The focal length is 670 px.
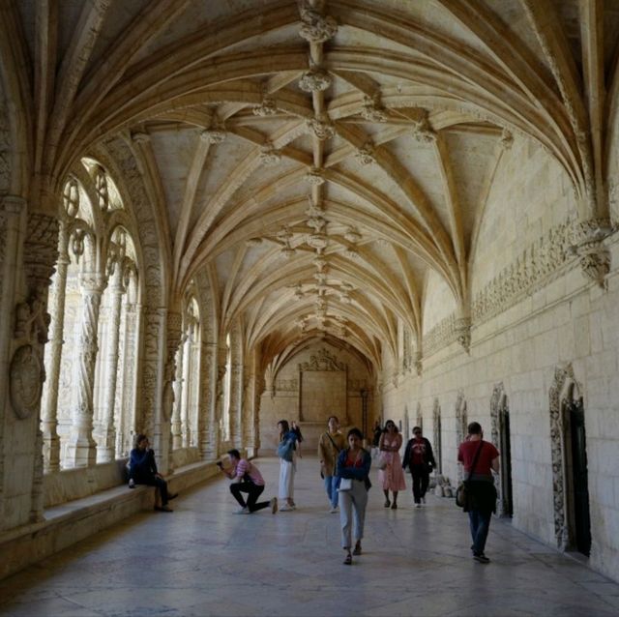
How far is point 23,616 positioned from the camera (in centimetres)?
474

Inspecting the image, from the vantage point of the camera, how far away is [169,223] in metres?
12.7

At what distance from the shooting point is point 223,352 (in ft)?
61.3

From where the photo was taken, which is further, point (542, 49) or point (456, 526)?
point (456, 526)

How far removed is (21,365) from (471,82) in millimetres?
5677

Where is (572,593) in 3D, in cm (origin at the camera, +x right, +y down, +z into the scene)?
(222, 241, 564)

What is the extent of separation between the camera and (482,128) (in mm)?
9977

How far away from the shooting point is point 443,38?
24.6 ft

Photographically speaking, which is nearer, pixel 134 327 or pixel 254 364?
pixel 134 327

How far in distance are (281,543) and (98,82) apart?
544 centimetres

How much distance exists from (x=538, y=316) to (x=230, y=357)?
16.8 metres

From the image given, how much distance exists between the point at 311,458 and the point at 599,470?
21649 millimetres

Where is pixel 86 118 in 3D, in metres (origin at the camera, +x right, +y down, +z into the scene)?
(-2.34, -1.99, 7.00)

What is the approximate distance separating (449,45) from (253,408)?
23.5 metres

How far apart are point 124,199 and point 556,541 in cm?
829

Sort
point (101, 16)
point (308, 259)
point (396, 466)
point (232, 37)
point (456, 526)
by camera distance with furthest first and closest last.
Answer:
point (308, 259) > point (396, 466) > point (456, 526) > point (232, 37) > point (101, 16)

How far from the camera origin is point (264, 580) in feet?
19.2

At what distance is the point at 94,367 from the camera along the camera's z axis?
9.61m

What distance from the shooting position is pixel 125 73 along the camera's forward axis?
24.3ft

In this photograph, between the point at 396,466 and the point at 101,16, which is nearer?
the point at 101,16

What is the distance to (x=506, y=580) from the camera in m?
6.03

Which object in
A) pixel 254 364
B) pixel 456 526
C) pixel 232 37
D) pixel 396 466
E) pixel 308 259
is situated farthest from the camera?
pixel 254 364

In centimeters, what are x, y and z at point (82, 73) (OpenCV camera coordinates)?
(-231, -239, 682)
